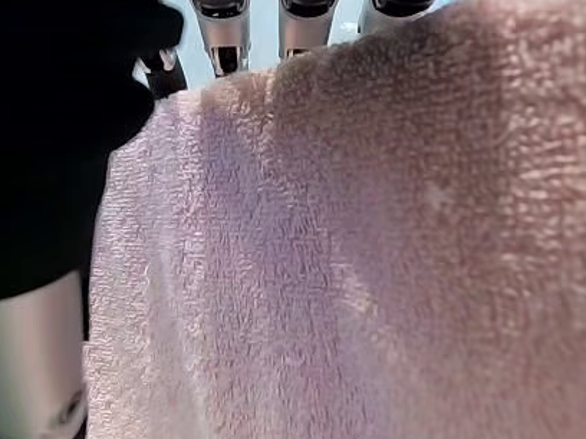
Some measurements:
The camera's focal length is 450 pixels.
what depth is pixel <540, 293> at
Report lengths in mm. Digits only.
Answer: 112
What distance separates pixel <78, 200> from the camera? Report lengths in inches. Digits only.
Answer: 2.6
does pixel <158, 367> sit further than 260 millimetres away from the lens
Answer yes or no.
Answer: no
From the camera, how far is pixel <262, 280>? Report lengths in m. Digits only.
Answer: 0.144
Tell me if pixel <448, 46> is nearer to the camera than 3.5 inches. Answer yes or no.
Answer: no
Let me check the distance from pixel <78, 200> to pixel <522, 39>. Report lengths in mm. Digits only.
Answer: 103
